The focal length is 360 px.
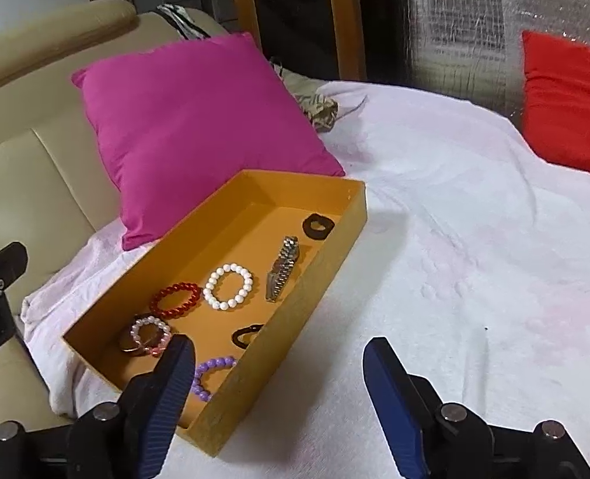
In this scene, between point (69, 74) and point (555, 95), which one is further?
point (555, 95)

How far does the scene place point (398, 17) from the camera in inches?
36.85

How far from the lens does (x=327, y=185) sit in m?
0.48

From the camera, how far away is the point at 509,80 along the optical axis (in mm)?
861

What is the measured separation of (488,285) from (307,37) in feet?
2.95

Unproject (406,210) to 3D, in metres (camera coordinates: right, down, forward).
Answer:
(0.160, -0.042, 0.496)

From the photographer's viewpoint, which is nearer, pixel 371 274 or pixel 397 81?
pixel 371 274

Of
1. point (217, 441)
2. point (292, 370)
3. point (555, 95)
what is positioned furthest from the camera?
point (555, 95)

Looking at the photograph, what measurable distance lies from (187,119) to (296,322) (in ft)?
1.18

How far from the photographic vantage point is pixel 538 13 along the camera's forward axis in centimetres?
67.4

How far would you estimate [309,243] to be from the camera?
1.526ft

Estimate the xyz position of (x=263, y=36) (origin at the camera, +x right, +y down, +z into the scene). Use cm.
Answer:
(-9.3, -65.0, 100.9)

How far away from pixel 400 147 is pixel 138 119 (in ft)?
1.56

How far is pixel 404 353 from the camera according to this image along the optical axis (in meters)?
0.32

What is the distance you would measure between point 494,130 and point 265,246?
1.667 ft

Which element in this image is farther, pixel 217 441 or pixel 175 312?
pixel 175 312

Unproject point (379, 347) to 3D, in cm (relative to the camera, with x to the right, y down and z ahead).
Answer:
(2.7, 3.4, 10.9)

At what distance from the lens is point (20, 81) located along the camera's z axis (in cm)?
52.7

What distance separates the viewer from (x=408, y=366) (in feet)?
0.99

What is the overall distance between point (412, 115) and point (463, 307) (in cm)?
46.4

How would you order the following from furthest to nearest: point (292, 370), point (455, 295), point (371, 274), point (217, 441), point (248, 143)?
point (248, 143), point (371, 274), point (455, 295), point (292, 370), point (217, 441)

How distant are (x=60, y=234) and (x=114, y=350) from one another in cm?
27.2

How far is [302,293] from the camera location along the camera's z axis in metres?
0.34
